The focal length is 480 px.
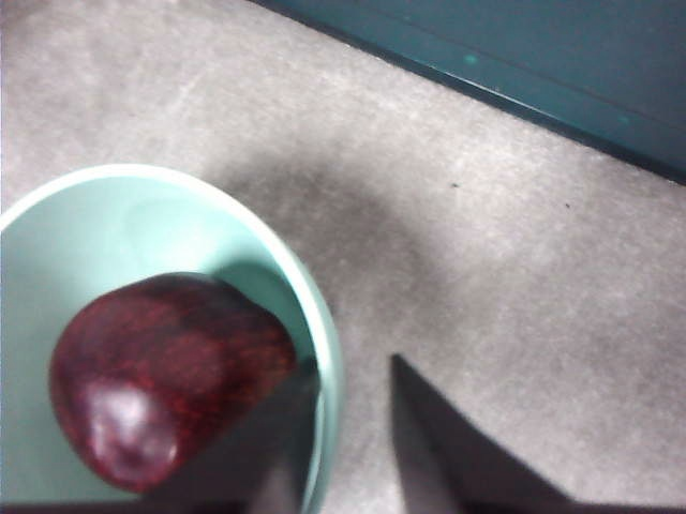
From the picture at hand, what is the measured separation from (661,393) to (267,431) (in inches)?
4.48

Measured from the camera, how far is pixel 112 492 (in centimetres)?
15.2

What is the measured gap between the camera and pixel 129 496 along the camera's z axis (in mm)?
153

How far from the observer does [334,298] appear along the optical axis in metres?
0.163

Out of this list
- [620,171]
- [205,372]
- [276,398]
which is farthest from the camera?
[620,171]

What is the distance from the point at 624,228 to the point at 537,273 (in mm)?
27

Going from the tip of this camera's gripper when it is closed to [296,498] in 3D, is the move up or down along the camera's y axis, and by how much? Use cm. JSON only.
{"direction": "down", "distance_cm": 1.9}

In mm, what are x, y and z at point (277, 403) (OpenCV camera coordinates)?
(-15, 29, 96)

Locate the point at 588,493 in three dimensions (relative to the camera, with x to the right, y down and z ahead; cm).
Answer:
(6.8, 6.8, 13.8)

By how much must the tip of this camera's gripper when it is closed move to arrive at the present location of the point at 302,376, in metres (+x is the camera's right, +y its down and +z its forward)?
(-0.012, -0.002, -0.014)

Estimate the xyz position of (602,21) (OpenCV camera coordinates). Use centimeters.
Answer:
(7.6, -7.1, 14.6)

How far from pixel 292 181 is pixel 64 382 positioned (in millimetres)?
92

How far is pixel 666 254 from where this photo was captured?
139 mm

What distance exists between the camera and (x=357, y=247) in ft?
0.535

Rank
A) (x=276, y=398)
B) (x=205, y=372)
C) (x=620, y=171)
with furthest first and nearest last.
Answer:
1. (x=620, y=171)
2. (x=205, y=372)
3. (x=276, y=398)

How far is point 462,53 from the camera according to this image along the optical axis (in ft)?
0.506

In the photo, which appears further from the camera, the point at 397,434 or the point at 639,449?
the point at 639,449

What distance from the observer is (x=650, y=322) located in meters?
0.138

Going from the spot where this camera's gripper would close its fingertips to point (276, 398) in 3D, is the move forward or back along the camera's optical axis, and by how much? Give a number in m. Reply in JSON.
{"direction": "back", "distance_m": 0.025}

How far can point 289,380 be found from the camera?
0.107 meters

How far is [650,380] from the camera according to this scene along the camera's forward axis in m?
0.137

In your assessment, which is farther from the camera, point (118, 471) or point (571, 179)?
point (571, 179)

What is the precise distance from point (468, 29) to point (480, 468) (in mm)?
136

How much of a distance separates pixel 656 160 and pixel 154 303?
0.142 m

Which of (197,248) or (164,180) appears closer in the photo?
(164,180)

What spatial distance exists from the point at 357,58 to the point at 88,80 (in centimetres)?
11.4

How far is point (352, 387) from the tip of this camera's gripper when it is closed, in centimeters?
3.8
